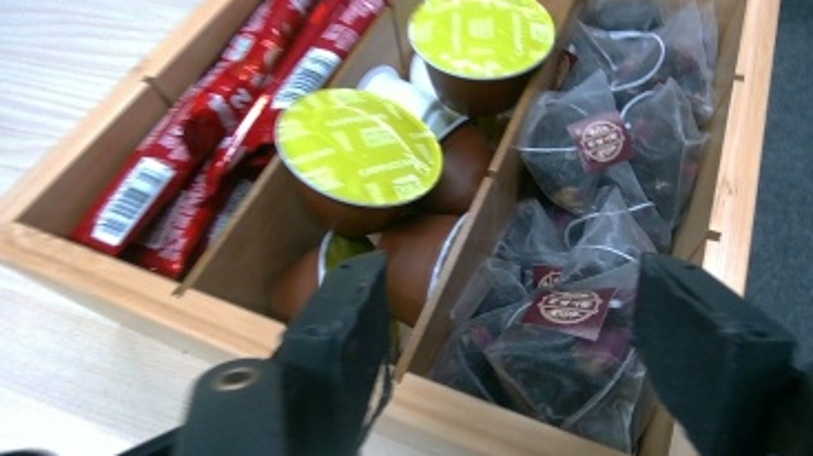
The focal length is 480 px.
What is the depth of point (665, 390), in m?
0.08
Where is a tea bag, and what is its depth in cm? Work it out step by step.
Position in the image: (670, 140)
Opposite edges: (638, 96), (691, 191)
Apparent size = sqrt((691 - 638)^2 + (191 - 96)^2) = 109 px
Actual size: about 4.1 cm
Depth = focal length * actual size / apparent size = 480 * 4.1 / 109 = 18.1 cm
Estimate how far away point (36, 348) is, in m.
0.21
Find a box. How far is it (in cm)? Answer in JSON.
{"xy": [204, 313], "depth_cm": 13.4}
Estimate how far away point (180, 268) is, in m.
0.18
